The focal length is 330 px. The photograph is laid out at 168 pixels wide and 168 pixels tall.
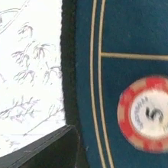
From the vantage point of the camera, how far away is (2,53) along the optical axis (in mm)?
217

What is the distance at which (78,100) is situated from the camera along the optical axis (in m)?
0.204

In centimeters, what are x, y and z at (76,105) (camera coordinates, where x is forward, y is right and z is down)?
(20.5, -0.3, 1.3)

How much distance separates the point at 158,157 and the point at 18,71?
99 millimetres

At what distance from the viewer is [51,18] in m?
0.205

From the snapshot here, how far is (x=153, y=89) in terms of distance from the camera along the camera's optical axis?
6.79 inches

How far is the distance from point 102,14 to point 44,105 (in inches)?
2.61

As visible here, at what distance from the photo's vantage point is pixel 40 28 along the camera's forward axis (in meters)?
0.207

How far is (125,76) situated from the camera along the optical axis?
0.193m

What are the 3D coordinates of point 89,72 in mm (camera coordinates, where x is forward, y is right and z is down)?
(199, 4, -7)

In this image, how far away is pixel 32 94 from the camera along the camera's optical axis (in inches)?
8.49

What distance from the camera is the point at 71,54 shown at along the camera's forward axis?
20.1cm

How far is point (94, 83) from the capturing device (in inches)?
7.84

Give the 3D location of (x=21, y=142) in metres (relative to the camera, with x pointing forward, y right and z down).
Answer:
(0.223, -0.036, 0.036)
